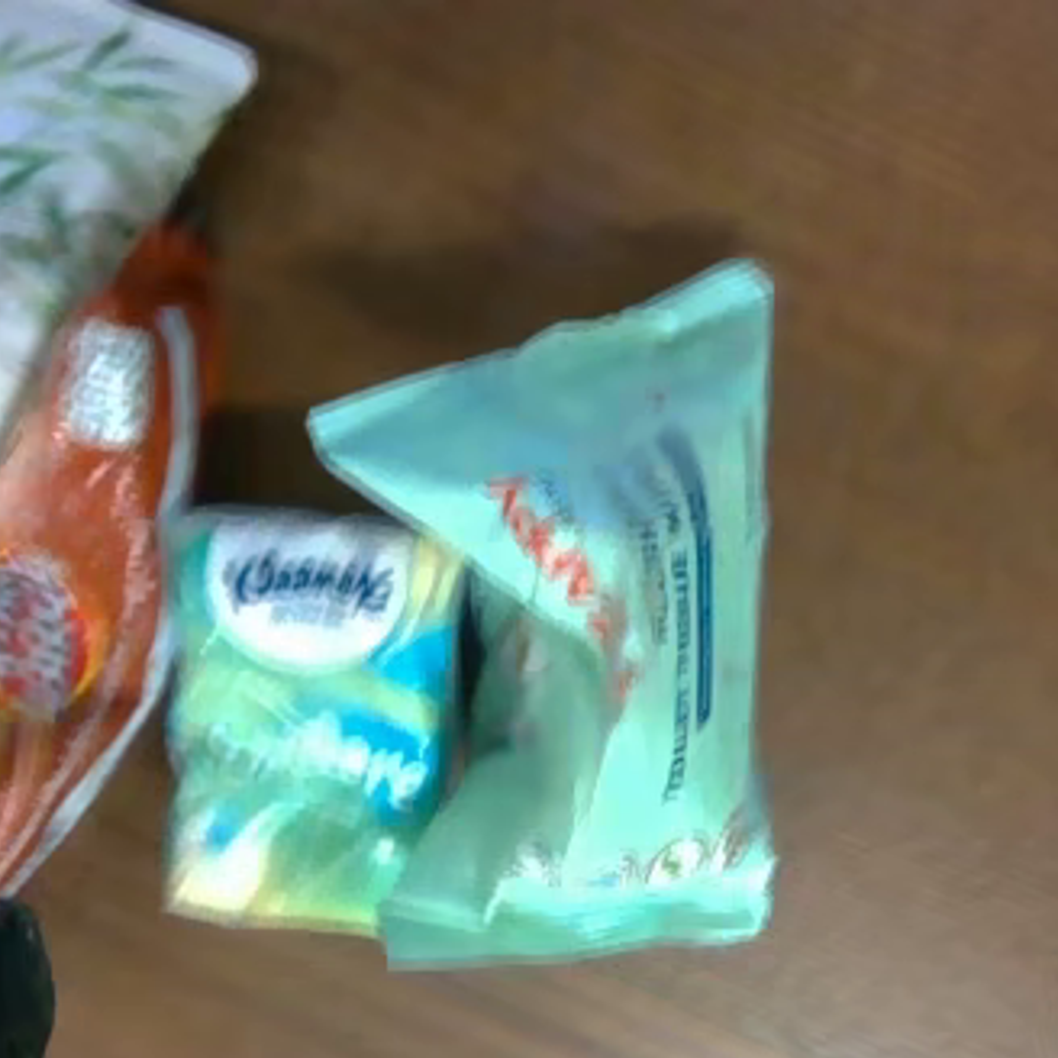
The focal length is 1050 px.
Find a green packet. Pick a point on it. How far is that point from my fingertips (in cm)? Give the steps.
Where the fingertips would meet: pixel (556, 961), depth ≈ 9.5 cm
Green packet: pixel (562, 453), depth ≈ 16.8 cm
Ahead = object depth - fingertip depth = 16.8 - 9.5 = 7.3 cm
Right of the fingertips ≈ 0.1 cm
Down from the fingertips ≈ -5.5 cm
Total distance = √(ahead² + right² + down²) = √(7.3² + 0.1² + (-5.5)²) = 9.1 cm
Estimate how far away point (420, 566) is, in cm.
18.3
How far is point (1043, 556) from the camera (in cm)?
21.3
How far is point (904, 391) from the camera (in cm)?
21.1
